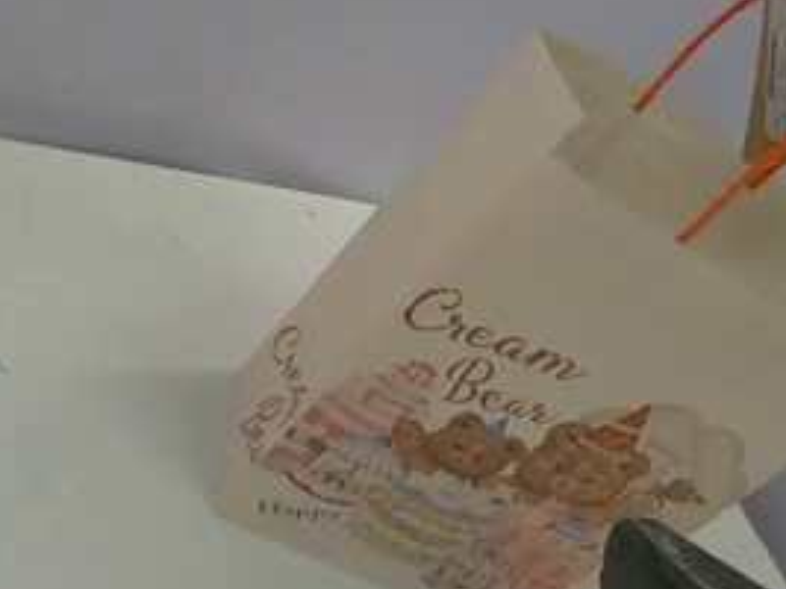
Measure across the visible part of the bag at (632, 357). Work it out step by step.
Actual size ≈ 22.1 cm
Opposite edges: (425, 171), (767, 478)
Size in pixels = √((767 - 425)² + (478 - 171)²) = 460 px
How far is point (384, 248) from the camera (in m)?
0.551
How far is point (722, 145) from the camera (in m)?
0.554
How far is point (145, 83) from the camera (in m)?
0.712
